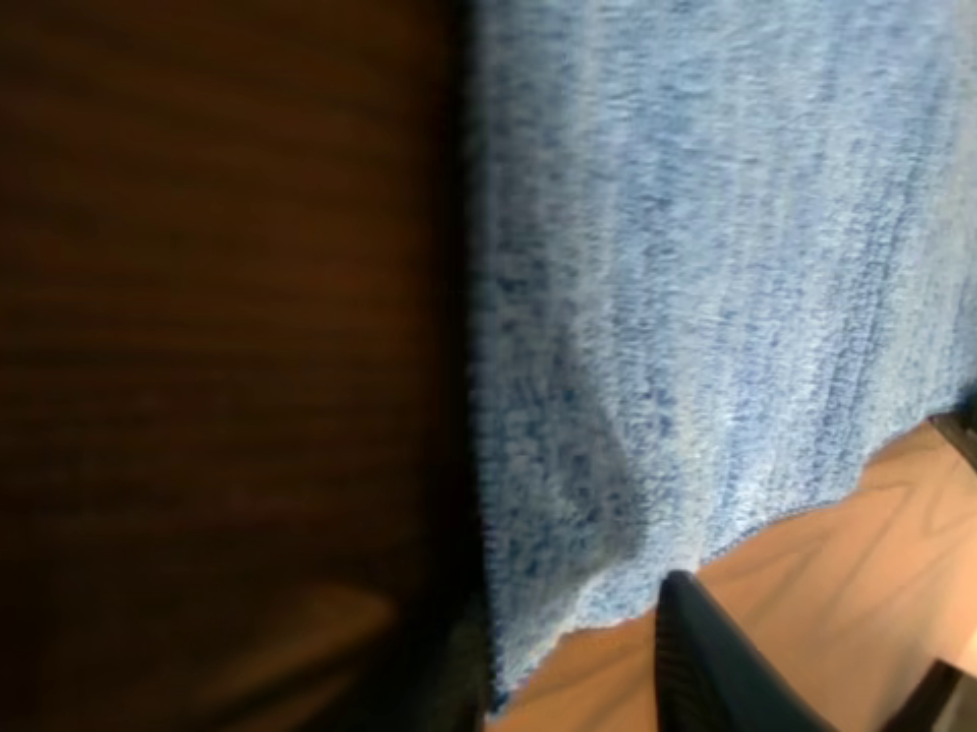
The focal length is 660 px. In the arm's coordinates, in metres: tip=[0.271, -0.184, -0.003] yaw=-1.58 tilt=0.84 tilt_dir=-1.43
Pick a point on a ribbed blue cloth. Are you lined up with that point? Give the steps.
Ribbed blue cloth: pixel (762, 192)
Going straight down, the gripper lands at: (537, 587)
Gap right in the image ≈ 0.058 m
Gap up in the image ≈ 0.054 m
Image right, in the arm's axes = (cos(yaw), sin(yaw)) = (cos(-1.58), sin(-1.58)) = (-0.009, -1.000)
Image up, in the arm's axes = (-sin(yaw), cos(yaw)) = (1.000, -0.009)
Move = gap right × image right + gap up × image up = 0.058 × (-0.009, -1.000) + 0.054 × (1.000, -0.009) = (0.053, -0.058) m
Target = tip + move = (0.271, -0.184) + (0.053, -0.058) = (0.324, -0.242) m
Length of the move = √(0.053² + (-0.058)²) = 0.079 m
Lined up (within 0.02 m)? 0.079 ≥ 0.02, so no
